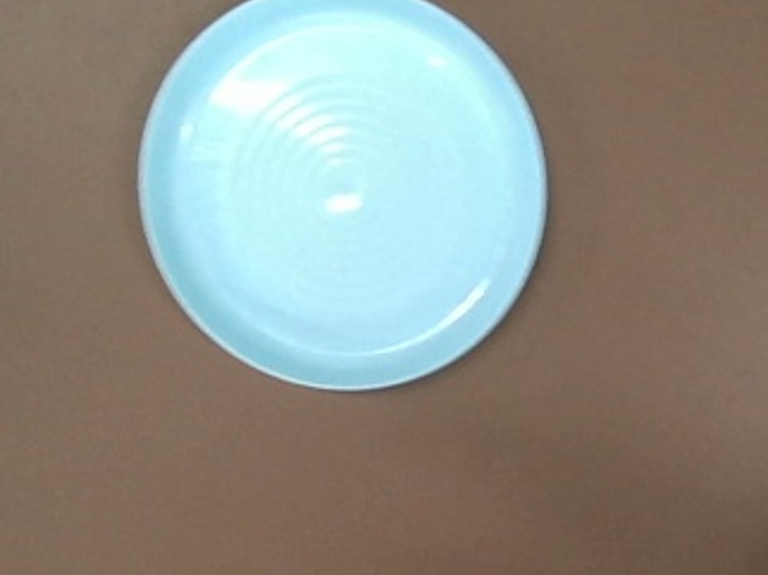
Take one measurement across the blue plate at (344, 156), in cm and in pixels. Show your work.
True span ≈ 18.6 cm
Edges: (141, 184), (544, 184)
Span in pixels = 544 - 141 = 403 px
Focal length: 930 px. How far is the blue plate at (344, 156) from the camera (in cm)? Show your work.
Depth = focal length × true span / span in pixels = 930 × 18.6 / 403 = 42.9 cm
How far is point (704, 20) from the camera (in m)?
0.446
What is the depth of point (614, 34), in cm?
44.3
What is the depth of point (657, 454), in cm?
48.5
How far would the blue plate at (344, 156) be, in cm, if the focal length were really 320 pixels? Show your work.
Depth = focal length × true span / span in pixels = 320 × 18.6 / 403 = 14.8 cm
